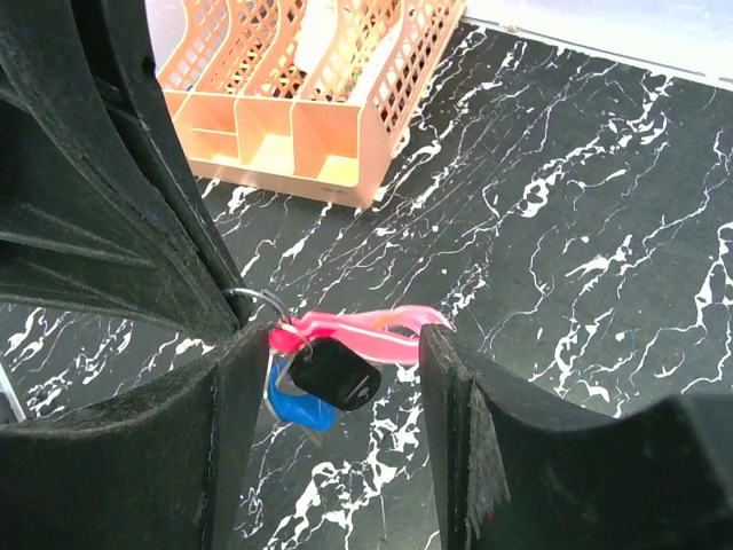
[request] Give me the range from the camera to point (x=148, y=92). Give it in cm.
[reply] 11.2
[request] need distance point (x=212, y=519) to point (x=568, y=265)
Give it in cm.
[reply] 36.9
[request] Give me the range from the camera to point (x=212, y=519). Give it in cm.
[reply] 8.9
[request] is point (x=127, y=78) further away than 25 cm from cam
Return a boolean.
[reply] false
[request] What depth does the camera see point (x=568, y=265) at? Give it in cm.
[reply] 38.9
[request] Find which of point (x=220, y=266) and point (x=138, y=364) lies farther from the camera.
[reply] point (x=138, y=364)
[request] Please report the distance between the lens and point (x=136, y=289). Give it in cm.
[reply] 13.4
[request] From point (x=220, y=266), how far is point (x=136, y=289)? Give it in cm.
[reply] 2.6
